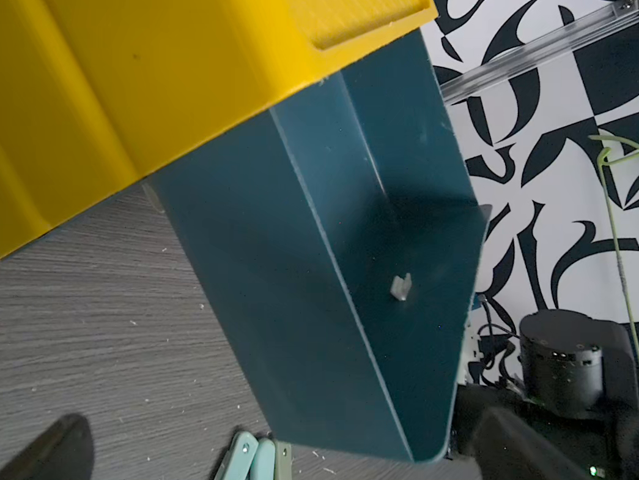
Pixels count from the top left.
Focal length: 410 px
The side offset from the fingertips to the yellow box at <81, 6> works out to 0.059 m left.
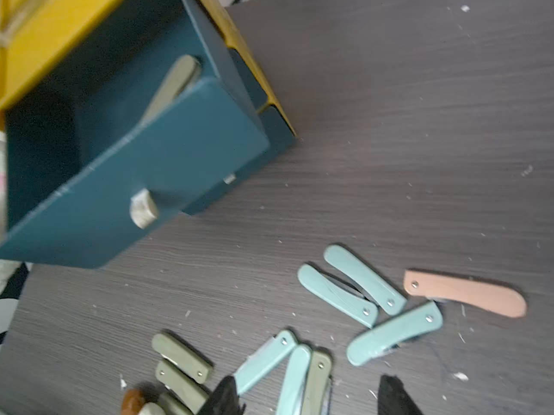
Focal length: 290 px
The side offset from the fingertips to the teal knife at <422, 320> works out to 0.098 m right.
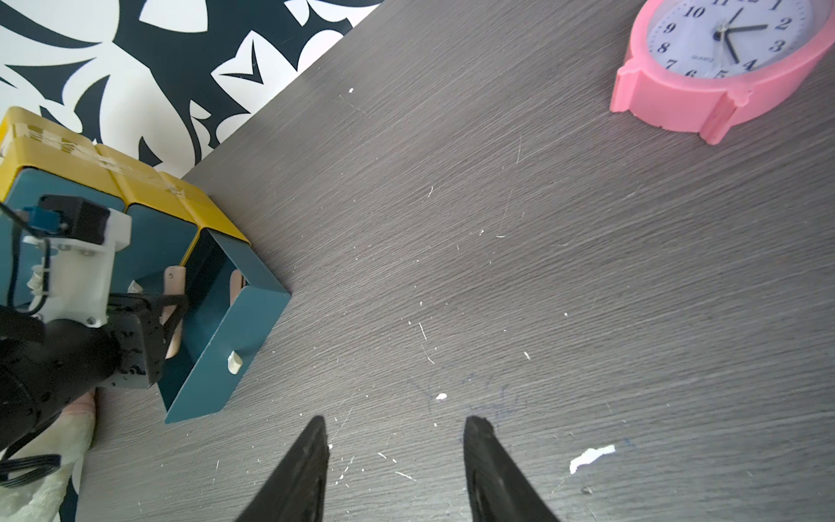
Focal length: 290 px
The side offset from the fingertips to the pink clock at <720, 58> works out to 0.201 m right.
